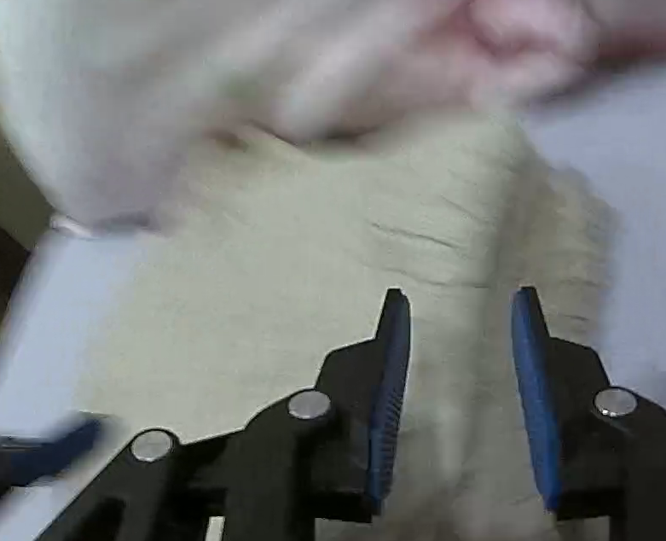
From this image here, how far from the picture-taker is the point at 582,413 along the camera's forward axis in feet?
0.249

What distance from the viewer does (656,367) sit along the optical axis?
0.140m

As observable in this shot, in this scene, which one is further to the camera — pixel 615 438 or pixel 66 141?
pixel 66 141

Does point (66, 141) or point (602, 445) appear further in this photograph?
point (66, 141)

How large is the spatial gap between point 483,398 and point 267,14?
0.718 feet

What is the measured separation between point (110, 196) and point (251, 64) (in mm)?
212

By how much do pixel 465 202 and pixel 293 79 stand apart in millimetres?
148

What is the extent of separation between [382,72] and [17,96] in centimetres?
34.7

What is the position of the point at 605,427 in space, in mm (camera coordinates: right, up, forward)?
(41, -26, 72)

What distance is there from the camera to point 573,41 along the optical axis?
201mm

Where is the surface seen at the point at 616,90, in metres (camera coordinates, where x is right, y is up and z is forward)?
(0.126, 0.080, 0.200)

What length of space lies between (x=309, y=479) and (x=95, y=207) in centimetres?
44.2

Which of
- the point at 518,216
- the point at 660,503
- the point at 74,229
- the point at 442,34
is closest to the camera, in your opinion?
the point at 660,503

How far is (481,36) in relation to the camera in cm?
23.9

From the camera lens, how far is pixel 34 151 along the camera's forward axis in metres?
0.429

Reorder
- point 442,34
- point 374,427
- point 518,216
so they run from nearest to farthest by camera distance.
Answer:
point 374,427, point 518,216, point 442,34

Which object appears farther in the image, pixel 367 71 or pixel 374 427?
pixel 367 71

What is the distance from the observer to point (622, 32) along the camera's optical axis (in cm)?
19.5

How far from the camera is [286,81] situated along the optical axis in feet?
0.901

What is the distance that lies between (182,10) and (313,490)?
10.67 inches

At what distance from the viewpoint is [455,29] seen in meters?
0.242

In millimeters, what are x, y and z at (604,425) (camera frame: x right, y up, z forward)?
(40, -26, 72)

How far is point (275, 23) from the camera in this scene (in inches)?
10.02
